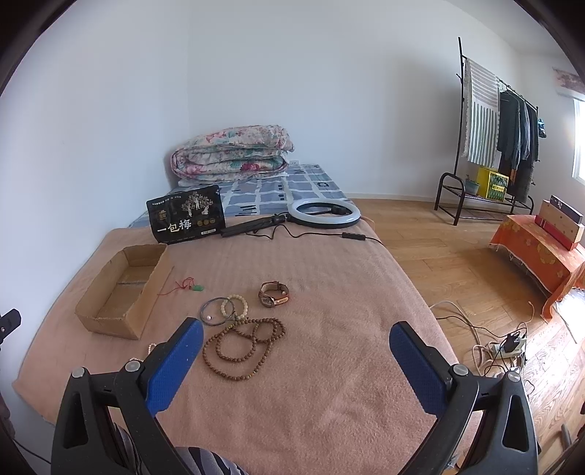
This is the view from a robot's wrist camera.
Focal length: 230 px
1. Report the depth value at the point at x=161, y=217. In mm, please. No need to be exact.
590 millimeters
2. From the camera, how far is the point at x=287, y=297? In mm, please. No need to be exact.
424 millimeters
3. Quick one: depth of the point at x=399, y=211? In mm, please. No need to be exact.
1689 millimeters
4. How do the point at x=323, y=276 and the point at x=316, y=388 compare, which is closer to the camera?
the point at x=316, y=388
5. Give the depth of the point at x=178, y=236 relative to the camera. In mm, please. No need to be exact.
630 millimeters
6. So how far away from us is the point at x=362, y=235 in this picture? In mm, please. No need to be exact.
636 millimeters
